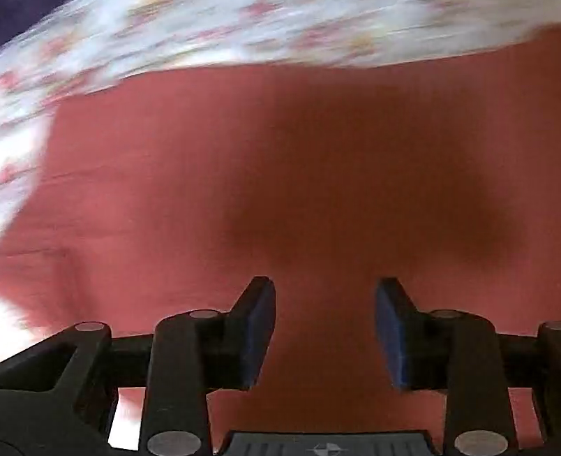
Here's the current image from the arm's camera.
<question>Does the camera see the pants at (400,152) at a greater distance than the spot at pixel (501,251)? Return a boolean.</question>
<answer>True</answer>
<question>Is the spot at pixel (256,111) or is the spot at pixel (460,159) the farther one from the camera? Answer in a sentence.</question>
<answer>Measured from the camera, the farther of the spot at pixel (256,111) and the spot at pixel (460,159) is the spot at pixel (256,111).</answer>
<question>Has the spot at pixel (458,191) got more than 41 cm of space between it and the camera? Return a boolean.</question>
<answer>False</answer>
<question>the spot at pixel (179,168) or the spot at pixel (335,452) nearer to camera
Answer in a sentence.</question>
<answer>Comparing how far the spot at pixel (179,168) and the spot at pixel (335,452) are from the camera, the nearer is the spot at pixel (335,452).</answer>
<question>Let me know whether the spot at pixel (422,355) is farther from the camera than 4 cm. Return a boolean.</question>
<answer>True</answer>
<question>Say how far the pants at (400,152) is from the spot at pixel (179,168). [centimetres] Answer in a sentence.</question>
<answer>The distance separating the pants at (400,152) and the spot at pixel (179,168) is roughly 11.4 cm.</answer>
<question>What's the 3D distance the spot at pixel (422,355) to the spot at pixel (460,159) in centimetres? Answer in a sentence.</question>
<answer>The actual distance between the spot at pixel (422,355) and the spot at pixel (460,159) is close to 16.4 cm.</answer>
